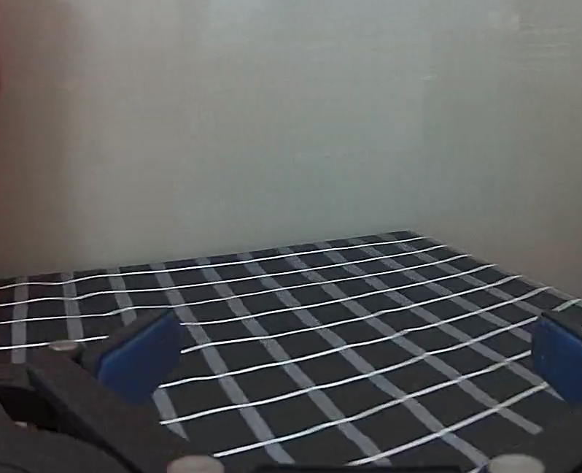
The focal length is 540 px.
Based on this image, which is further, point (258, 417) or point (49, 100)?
point (49, 100)

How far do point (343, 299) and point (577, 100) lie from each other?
598 millimetres

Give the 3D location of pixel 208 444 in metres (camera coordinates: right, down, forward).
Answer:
(-0.046, 0.112, 0.277)

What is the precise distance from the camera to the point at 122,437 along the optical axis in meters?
0.067

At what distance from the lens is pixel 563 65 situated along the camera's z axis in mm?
752

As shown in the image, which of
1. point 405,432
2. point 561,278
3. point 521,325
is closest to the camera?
point 405,432

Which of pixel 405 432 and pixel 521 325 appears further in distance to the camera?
pixel 521 325

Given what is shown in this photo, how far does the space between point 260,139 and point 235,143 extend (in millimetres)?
29

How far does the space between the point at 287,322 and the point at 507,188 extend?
18.97 inches

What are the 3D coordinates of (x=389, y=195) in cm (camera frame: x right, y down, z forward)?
(12.1, -4.9, 66.0)

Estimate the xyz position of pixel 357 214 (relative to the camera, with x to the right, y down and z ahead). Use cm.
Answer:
(7.8, -2.6, 64.5)

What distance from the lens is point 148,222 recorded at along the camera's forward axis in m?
0.535

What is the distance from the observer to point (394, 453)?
0.269 m

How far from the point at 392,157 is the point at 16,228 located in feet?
1.427

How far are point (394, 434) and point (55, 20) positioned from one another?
17.49 inches

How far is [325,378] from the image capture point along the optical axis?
1.129 ft

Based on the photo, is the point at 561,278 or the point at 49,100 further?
the point at 561,278

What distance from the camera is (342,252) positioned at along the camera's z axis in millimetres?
582

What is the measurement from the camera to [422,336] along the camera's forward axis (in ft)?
1.309

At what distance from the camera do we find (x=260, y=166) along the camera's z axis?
1.886 feet

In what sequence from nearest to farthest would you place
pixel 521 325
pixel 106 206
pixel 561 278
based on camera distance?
pixel 521 325, pixel 106 206, pixel 561 278

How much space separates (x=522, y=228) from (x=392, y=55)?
361 millimetres

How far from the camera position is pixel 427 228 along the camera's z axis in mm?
699
